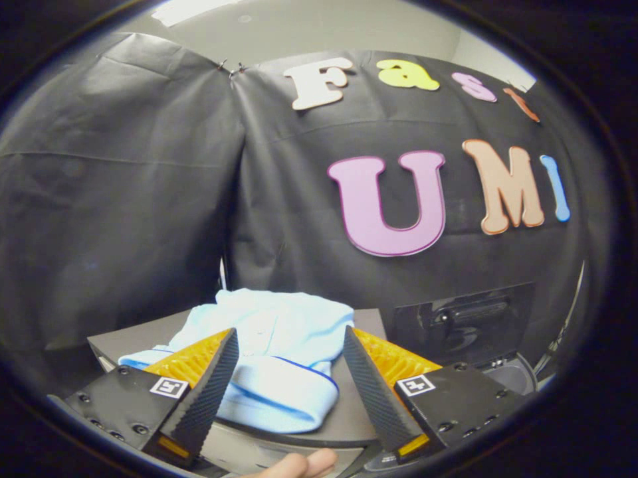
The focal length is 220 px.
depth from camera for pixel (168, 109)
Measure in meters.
About 0.361 meters
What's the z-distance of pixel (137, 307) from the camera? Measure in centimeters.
About 29.6 centimeters
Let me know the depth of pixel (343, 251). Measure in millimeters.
About 589 millimeters
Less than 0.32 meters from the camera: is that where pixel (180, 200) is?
No
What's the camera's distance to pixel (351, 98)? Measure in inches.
About 21.7 inches
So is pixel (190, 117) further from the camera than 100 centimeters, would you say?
No
